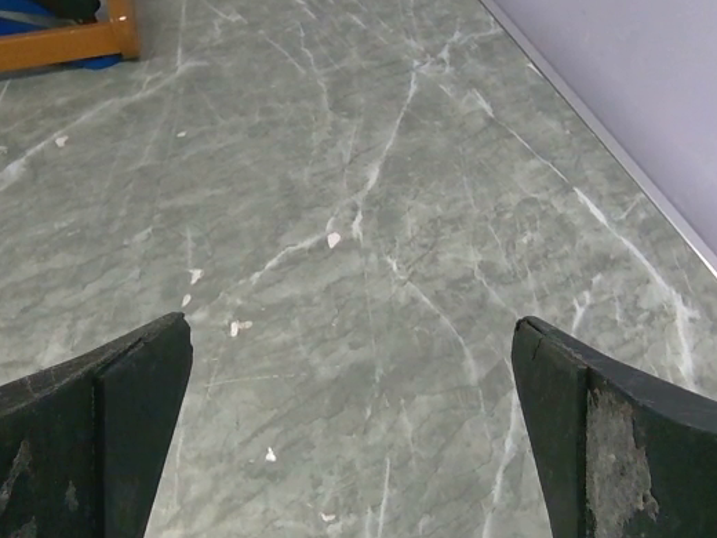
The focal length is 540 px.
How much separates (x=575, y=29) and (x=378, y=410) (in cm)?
35.2

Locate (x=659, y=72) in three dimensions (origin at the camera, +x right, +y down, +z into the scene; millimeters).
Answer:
(205, -133, 359)

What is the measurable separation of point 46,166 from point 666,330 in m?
0.374

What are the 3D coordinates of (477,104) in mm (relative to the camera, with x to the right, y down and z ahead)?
(85, -117, 382)

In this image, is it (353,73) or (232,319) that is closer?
(232,319)

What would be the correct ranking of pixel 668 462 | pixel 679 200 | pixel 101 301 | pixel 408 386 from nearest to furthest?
1. pixel 668 462
2. pixel 408 386
3. pixel 101 301
4. pixel 679 200

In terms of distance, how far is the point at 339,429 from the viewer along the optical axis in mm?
248

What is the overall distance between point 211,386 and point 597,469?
0.653ft

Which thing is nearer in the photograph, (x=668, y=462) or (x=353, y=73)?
(x=668, y=462)

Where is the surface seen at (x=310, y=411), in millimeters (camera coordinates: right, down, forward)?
(-22, 66, 252)

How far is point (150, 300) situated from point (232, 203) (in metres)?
0.075

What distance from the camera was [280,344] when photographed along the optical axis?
0.893 ft

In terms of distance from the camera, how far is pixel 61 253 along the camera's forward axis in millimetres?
301

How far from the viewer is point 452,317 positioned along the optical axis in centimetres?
28.2

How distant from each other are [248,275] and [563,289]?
0.171 m

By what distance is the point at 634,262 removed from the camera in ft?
0.998

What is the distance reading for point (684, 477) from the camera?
0.069 meters

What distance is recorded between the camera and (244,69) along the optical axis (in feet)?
1.309

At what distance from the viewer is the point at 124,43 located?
38.1cm

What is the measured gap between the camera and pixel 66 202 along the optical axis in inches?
12.71

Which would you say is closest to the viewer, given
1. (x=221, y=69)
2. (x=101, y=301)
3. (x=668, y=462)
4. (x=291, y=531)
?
(x=668, y=462)

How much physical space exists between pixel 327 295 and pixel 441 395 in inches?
3.09

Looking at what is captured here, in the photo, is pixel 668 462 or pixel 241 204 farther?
pixel 241 204
